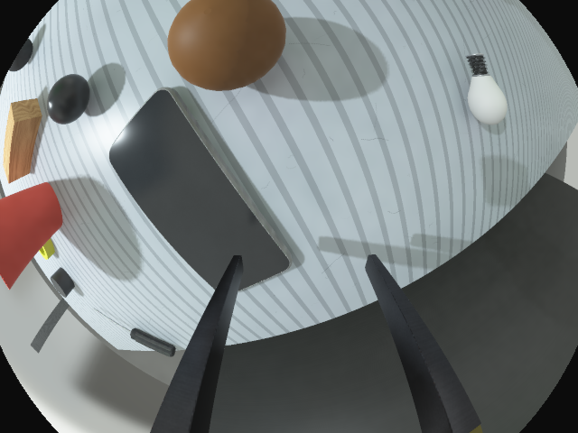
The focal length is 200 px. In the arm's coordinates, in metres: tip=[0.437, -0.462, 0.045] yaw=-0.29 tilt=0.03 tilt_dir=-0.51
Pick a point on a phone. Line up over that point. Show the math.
Phone: pixel (193, 194)
Going straight down, the gripper lands at: (300, 229)
Error right in the picture ≈ -0.067 m
Error up in the picture ≈ 0.030 m
Picture right, in the arm's axes = (cos(yaw), sin(yaw)) = (cos(-0.29), sin(-0.29)) = (0.958, -0.286)
Picture up, in the arm's axes = (-sin(yaw), cos(yaw)) = (0.286, 0.958)
Move = error right × picture right + error up × picture up = -0.067 × (0.958, -0.286) + 0.030 × (0.286, 0.958) = (-0.056, 0.048) m
New position = tip + move = (0.437, -0.462) + (-0.056, 0.048) = (0.381, -0.414) m
Distance to move = √((-0.056)² + 0.048²) = 0.074 m
Already lined up (within 0.02 m)? 0.074 ≥ 0.02, so no
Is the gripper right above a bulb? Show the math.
Bulb: pixel (474, 99)
Going straight down, the gripper lands at: (300, 229)
Error right in the picture ≈ 0.121 m
Error up in the picture ≈ 0.109 m
Picture right, in the arm's axes = (cos(yaw), sin(yaw)) = (cos(-0.29), sin(-0.29)) = (0.958, -0.286)
Picture up, in the arm's axes = (-sin(yaw), cos(yaw)) = (0.286, 0.958)
Move = error right × picture right + error up × picture up = 0.121 × (0.958, -0.286) + 0.109 × (0.286, 0.958) = (0.147, 0.070) m
New position = tip + move = (0.437, -0.462) + (0.147, 0.070) = (0.584, -0.392) m
Distance to move = √(0.147² + 0.070²) = 0.163 m
Lined up (within 0.02 m)? 0.163 ≥ 0.02, so no
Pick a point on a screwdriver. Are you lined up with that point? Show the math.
Screwdriver: pixel (147, 339)
Going straight down, the gripper lands at: (300, 229)
Error right in the picture ≈ -0.214 m
Error up in the picture ≈ -0.183 m
Picture right, in the arm's axes = (cos(yaw), sin(yaw)) = (cos(-0.29), sin(-0.29)) = (0.958, -0.286)
Picture up, in the arm's axes = (-sin(yaw), cos(yaw)) = (0.286, 0.958)
Move = error right × picture right + error up × picture up = -0.214 × (0.958, -0.286) + (-0.183) × (0.286, 0.958) = (-0.257, -0.114) m
New position = tip + move = (0.437, -0.462) + (-0.257, -0.114) = (0.180, -0.576) m
Distance to move = √((-0.257)² + (-0.114)²) = 0.281 m
Lined up (within 0.02 m)? 0.281 ≥ 0.02, so no
